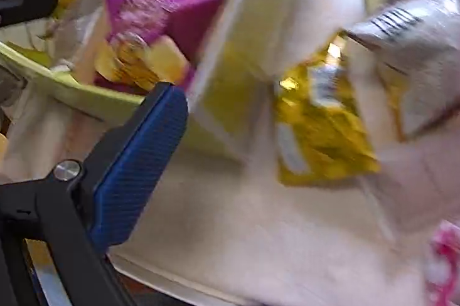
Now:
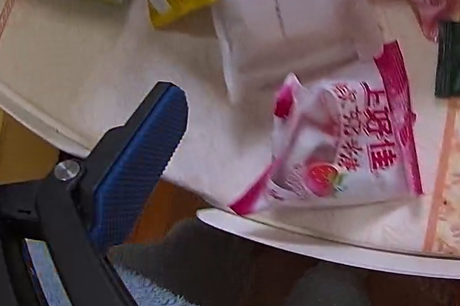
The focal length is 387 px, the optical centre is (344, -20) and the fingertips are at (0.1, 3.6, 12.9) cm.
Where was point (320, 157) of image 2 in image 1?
out of view
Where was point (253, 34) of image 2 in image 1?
[409, 194]
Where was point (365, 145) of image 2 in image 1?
out of view
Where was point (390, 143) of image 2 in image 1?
out of view
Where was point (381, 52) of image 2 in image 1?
out of view
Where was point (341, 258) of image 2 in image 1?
out of view
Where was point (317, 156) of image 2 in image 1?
out of view
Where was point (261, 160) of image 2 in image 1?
[417, 287]
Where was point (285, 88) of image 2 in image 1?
[444, 233]
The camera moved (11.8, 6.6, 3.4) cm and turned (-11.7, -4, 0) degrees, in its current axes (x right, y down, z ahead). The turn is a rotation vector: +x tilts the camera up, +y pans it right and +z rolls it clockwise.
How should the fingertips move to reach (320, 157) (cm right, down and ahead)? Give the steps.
Match in image 1: out of view, so can't triangulate
Depth by eye ≈ 18.8 cm
Right of the camera ≈ -1.3 cm
Down from the camera ≈ 9.3 cm
From the fingertips = (right, down, depth) − fingertips = (-1.3, 9.3, 18.8) − (0.1, 3.6, 12.9) = (-1.4, 5.7, 5.9) cm
Would the fingertips close on that exact spot? no
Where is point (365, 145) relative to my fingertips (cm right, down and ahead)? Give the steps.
Match in image 1: out of view, so can't triangulate
Depth by eye ≈ 19.3 cm
Right of the camera ≈ 1.1 cm
Down from the camera ≈ 8.8 cm
From the fingertips = (right, down, depth) − fingertips = (1.1, 8.8, 19.3) − (0.1, 3.6, 12.9) = (1.0, 5.2, 6.4) cm
Would the fingertips close on that exact spot? no
